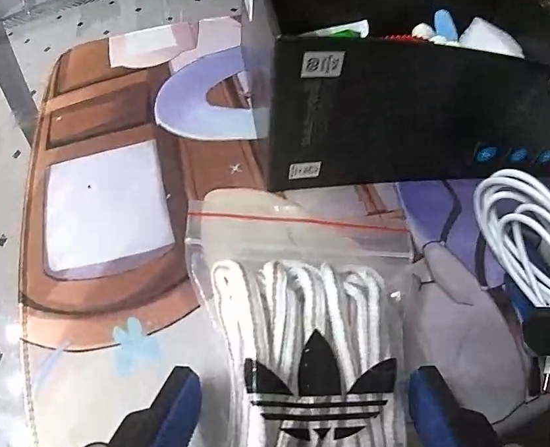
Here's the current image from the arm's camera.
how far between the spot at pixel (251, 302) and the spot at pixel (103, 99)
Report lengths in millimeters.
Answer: roughly 156 millimetres
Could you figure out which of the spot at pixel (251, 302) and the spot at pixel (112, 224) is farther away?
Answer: The spot at pixel (112, 224), by depth.
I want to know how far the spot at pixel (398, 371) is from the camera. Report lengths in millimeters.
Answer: It's 106 millimetres away.
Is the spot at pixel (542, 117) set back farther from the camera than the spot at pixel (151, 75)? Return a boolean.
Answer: False
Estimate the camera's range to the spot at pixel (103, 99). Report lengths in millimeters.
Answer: I'd say 203 millimetres.
